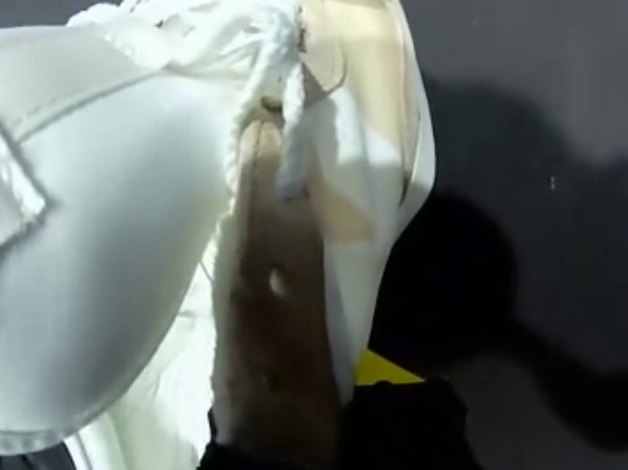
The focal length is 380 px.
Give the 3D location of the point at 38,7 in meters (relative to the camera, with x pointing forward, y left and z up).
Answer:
(0.221, 0.252, 0.195)

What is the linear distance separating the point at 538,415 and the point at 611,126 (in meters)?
0.140

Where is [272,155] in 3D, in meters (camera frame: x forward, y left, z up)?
(0.082, 0.009, 0.018)

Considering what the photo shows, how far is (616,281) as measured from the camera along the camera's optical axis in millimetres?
129

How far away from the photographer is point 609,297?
0.130m

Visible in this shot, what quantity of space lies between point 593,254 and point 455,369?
81 mm

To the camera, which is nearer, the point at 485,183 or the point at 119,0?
the point at 485,183

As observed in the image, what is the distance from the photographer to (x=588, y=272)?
0.438ft

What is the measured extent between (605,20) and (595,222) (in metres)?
0.107

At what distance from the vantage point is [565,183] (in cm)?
13.6

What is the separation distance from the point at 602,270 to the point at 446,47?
4.90 inches

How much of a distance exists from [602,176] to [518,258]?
0.056m

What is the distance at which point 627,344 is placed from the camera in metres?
0.127

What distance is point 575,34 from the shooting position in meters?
0.130

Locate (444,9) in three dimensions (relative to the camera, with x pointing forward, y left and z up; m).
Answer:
(0.146, -0.061, 0.105)

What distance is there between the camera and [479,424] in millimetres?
146

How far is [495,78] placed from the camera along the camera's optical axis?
5.58 inches

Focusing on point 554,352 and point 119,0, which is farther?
point 119,0

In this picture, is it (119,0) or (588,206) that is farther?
(119,0)

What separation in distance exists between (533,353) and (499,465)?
0.204 ft

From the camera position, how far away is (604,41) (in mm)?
125
